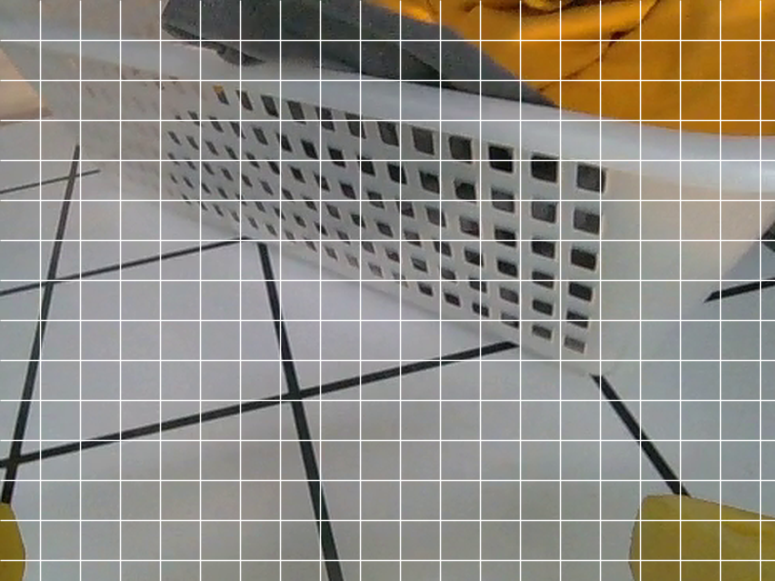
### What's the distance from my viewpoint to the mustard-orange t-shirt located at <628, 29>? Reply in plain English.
Estimated at 6.8 inches.

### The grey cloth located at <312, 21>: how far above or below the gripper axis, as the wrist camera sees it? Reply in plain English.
2.6 inches up in the tool frame.

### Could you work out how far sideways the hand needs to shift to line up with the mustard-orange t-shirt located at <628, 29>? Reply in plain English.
Roughly 3.4 inches right for the mustard-orange t-shirt located at <628, 29>.

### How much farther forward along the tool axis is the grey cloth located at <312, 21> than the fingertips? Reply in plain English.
About 3.5 inches.

